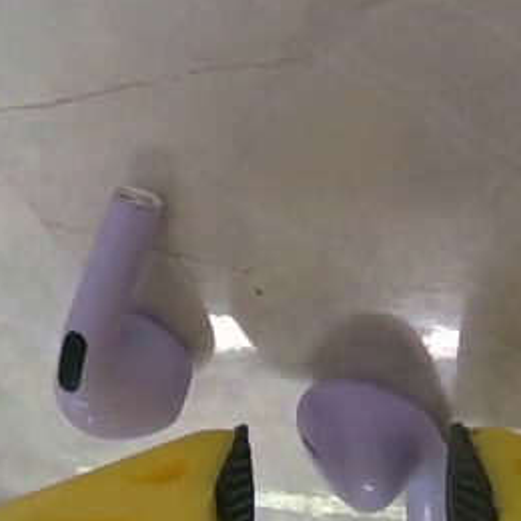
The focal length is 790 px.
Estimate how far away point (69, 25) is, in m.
0.088
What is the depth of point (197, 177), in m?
0.092
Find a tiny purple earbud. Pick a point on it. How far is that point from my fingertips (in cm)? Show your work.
Where the fingertips would meet: pixel (347, 469), depth ≈ 9.3 cm
Tiny purple earbud: pixel (373, 445), depth ≈ 9.4 cm
Forward = object depth - fingertip depth = 9.4 - 9.3 = 0.1 cm
Right of the fingertips ≈ 0.3 cm
Down from the fingertips ≈ -0.3 cm
Straight-line distance = √(forward² + right² + down²) = √(0.1² + 0.3² + (-0.3)²) = 0.4 cm
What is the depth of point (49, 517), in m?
0.069
